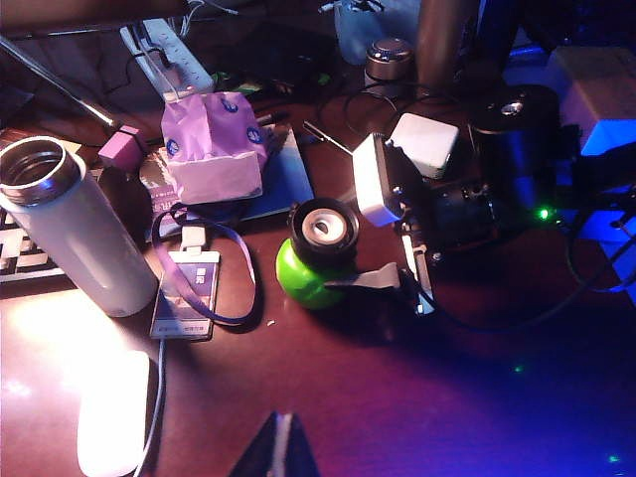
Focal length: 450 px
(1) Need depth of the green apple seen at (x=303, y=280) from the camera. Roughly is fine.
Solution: 43 cm
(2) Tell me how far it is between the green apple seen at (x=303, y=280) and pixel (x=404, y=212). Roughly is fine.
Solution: 12 cm
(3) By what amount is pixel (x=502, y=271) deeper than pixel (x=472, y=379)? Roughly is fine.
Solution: 7 cm
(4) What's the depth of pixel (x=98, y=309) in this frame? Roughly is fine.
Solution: 49 cm
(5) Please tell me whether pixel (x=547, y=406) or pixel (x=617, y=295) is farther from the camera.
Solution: pixel (x=617, y=295)
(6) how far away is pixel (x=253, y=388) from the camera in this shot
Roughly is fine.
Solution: 43 cm
